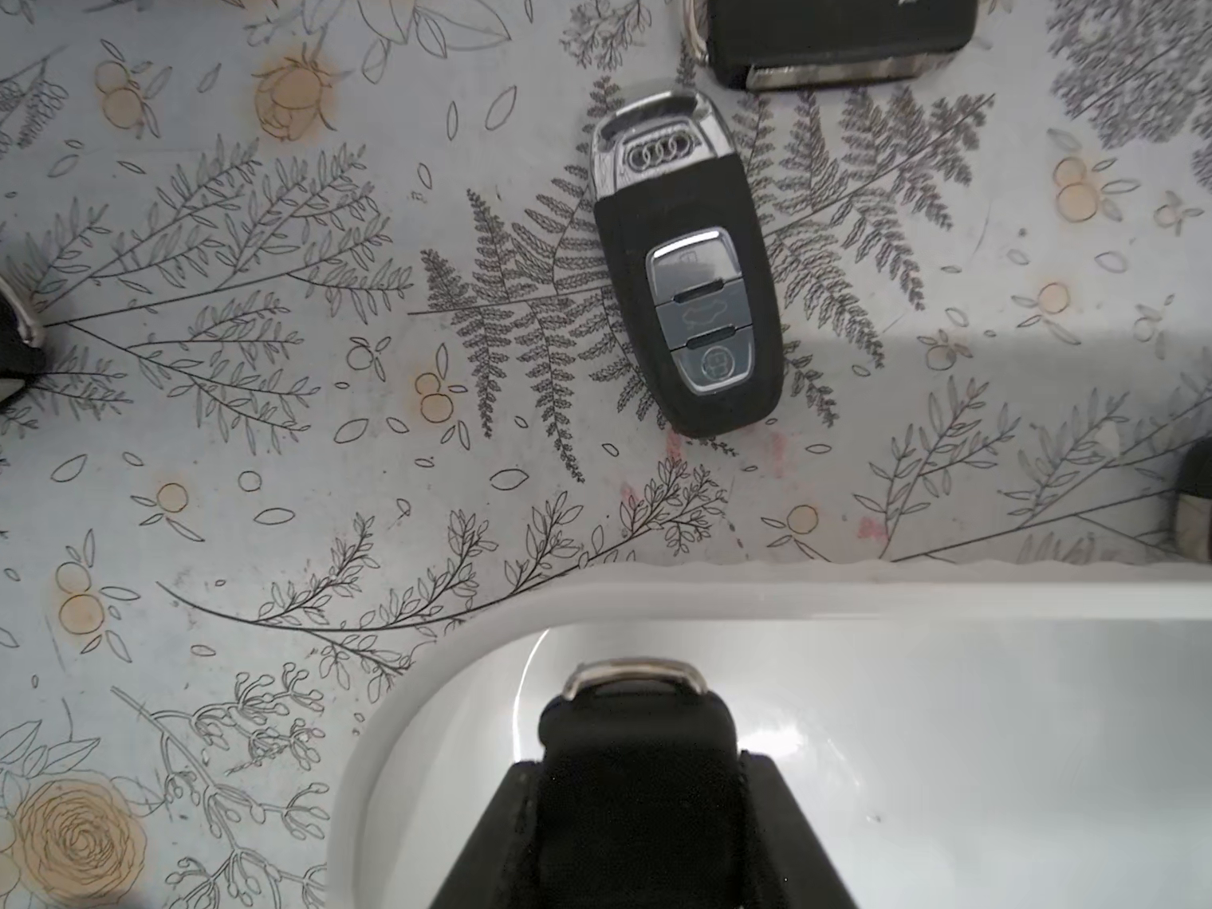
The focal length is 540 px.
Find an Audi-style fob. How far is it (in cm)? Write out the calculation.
Pixel: (679, 228)
Edge pixels: (613, 284), (762, 243)
Apparent size = √((762 − 613)² + (284 − 243)²) = 155 px
True size ≈ 3.8 cm
Distance from the camera = focal length × true size / apparent size = 540 × 3.8 / 155 = 13.2 cm
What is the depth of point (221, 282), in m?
0.147
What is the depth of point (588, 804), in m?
0.081
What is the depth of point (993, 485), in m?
0.152
